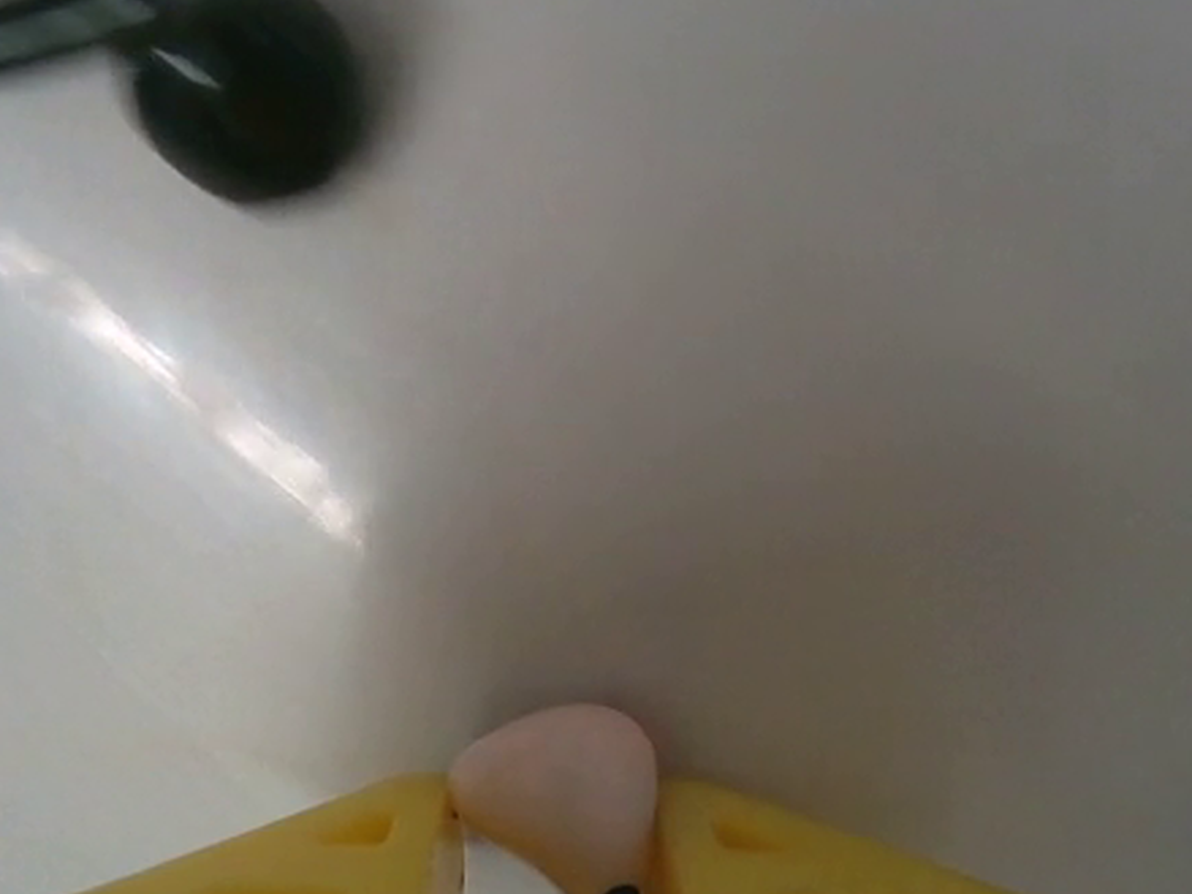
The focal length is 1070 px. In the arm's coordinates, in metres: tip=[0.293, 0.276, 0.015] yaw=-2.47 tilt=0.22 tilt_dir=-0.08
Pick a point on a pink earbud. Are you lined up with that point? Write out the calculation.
Pink earbud: pixel (552, 767)
Where the gripper would land: (555, 827)
Offset right in the image ≈ 0.001 m
Offset up in the image ≈ 0.012 m
Image right, in the arm's axes = (cos(yaw), sin(yaw)) = (cos(-2.47), sin(-2.47)) = (-0.783, -0.622)
Image up, in the arm's axes = (-sin(yaw), cos(yaw)) = (0.622, -0.783)
Move = offset right × image right + offset up × image up = 0.001 × (-0.783, -0.622) + 0.012 × (0.622, -0.783) = (0.007, -0.010) m
Goal = tip + move = (0.293, 0.276) + (0.007, -0.010) = (0.300, 0.266) m
Length of the move = √(0.007² + (-0.010)²) = 0.012 m
Lined up (within 0.02 m)? 0.012 < 0.02, so yes
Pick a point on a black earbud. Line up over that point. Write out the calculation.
Black earbud: pixel (207, 66)
Where the gripper would land: (555, 827)
Offset right in the image ≈ -0.021 m
Offset up in the image ≈ 0.063 m
Image right, in the arm's axes = (cos(yaw), sin(yaw)) = (cos(-2.47), sin(-2.47)) = (-0.783, -0.622)
Image up, in the arm's axes = (-sin(yaw), cos(yaw)) = (0.622, -0.783)
Move = offset right × image right + offset up × image up = -0.021 × (-0.783, -0.622) + 0.063 × (0.622, -0.783) = (0.056, -0.036) m
Goal = tip + move = (0.293, 0.276) + (0.056, -0.036) = (0.349, 0.240) m
Length of the move = √(0.056² + (-0.036)²) = 0.067 m
Lined up already (within 0.02 m)? 0.067 ≥ 0.02, so no
